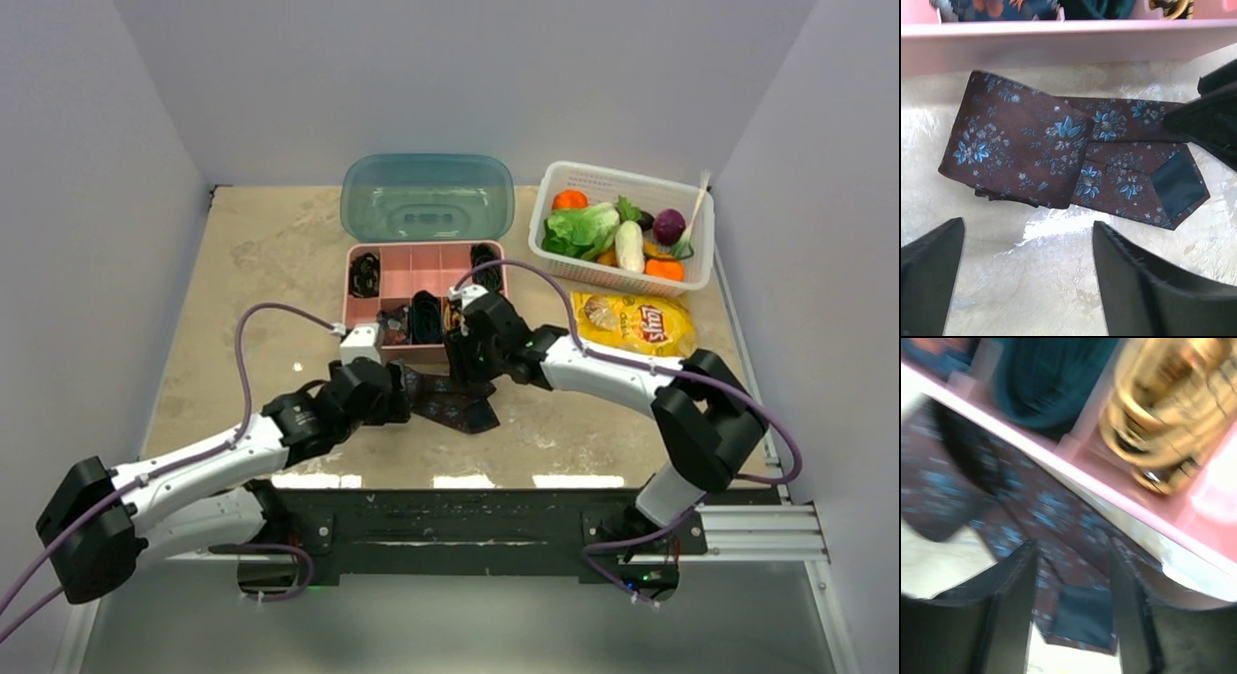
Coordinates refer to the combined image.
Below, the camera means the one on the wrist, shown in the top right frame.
- What's the distance to the tray @ (1024, 48) from the camera position? No need to be exact. Tell me briefly.
- Close to 7 inches.
